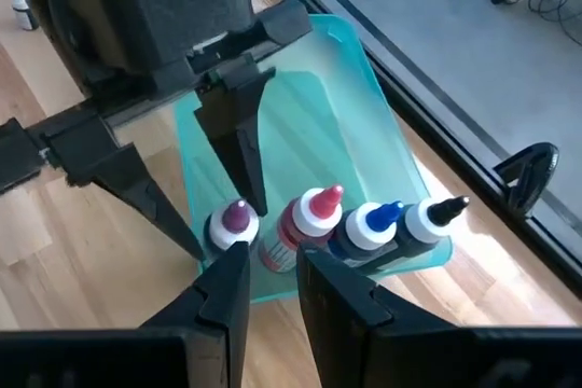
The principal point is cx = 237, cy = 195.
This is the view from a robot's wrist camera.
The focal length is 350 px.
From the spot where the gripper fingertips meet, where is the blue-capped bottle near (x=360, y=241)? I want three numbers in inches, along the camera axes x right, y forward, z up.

(2.4, 4.1, -0.4)

